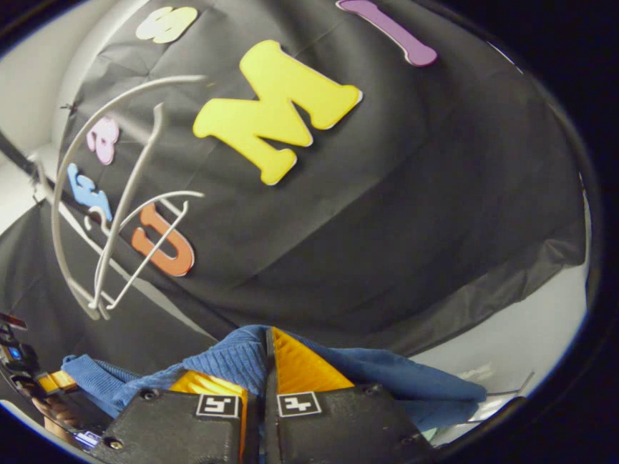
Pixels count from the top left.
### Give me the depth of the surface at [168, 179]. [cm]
56.7 cm

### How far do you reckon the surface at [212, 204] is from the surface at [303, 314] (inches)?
20.2 in

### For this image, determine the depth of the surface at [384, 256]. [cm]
60.0 cm

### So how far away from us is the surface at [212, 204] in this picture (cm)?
58.8 cm

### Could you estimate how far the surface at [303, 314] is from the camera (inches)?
29.5 in

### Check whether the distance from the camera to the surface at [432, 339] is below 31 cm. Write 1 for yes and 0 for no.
0

